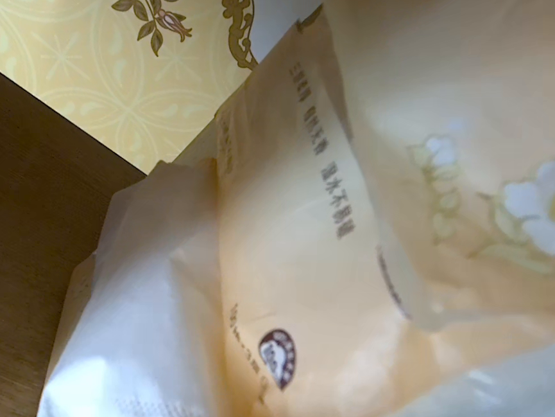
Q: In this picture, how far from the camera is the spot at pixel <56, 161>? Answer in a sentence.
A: The spot at pixel <56, 161> has a depth from the camera of 23.2 cm.
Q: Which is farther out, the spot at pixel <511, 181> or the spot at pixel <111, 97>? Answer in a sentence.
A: Between the spot at pixel <511, 181> and the spot at pixel <111, 97>, the object deeper in the scene is the spot at pixel <111, 97>.
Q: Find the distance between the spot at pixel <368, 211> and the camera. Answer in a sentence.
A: The z-distance from the camera to the spot at pixel <368, 211> is 8.9 cm.
